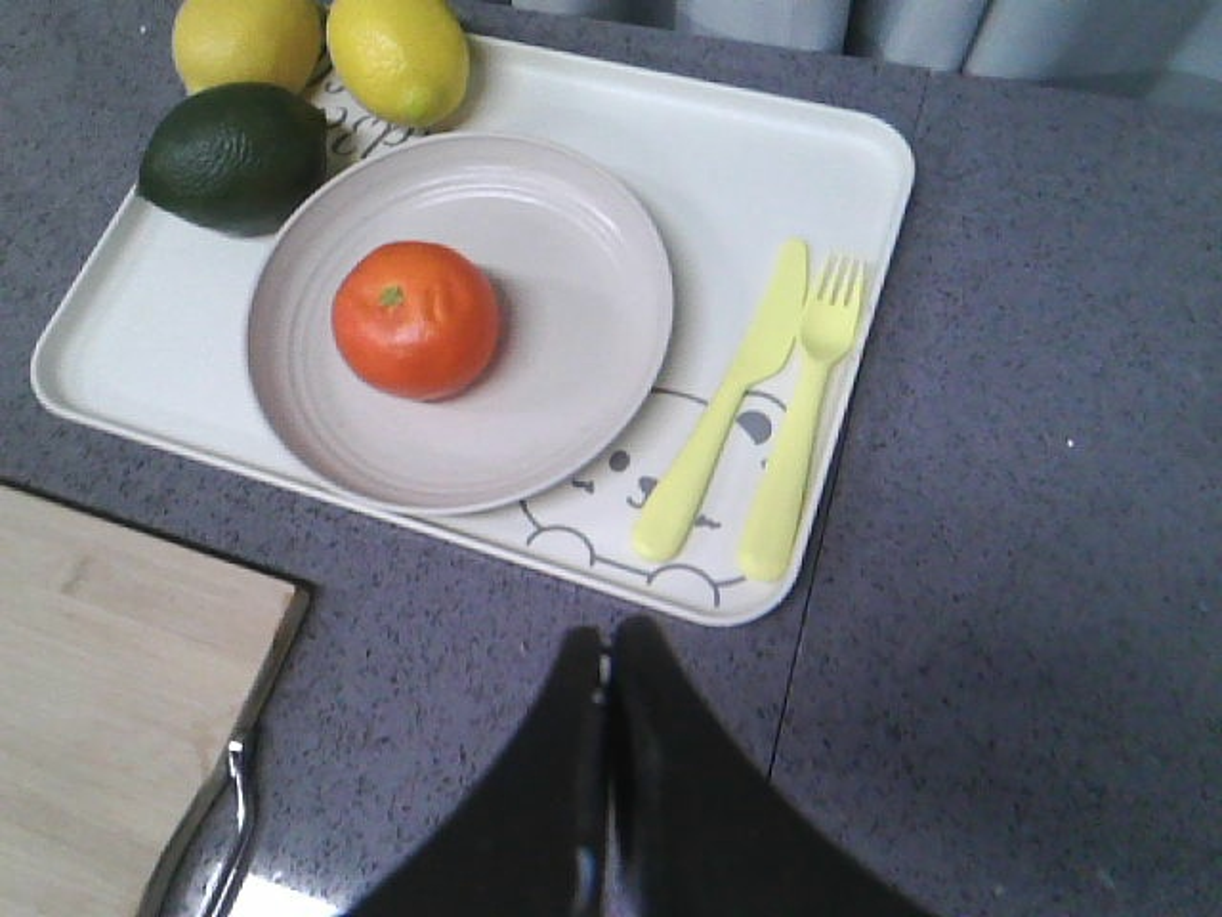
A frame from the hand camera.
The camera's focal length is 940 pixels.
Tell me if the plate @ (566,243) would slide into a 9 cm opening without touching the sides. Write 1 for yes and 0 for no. 0
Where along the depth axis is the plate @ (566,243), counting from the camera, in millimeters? 466
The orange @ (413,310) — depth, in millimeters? 389
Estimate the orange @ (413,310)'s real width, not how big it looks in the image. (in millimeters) 71
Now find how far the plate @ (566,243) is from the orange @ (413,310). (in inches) 4.2
